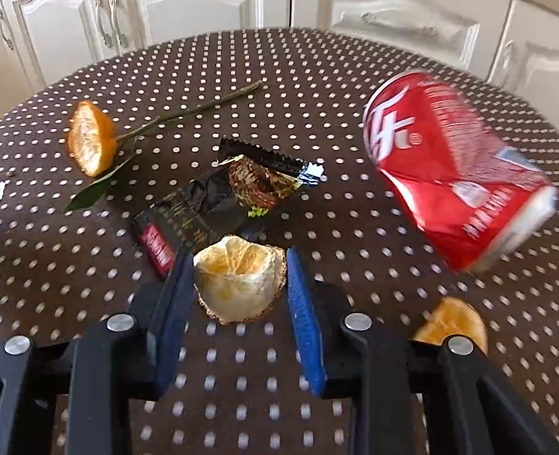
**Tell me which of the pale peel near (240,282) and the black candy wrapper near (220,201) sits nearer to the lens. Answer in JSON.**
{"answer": "pale peel"}

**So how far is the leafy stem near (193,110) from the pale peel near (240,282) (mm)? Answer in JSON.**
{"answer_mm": 150}

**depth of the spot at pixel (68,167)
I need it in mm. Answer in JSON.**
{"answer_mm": 187}

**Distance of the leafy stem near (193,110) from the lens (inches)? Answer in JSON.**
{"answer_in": 8.6}

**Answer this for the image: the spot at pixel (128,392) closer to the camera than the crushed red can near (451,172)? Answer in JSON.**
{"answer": true}

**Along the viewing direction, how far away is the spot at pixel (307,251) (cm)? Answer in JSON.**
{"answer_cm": 16.3}

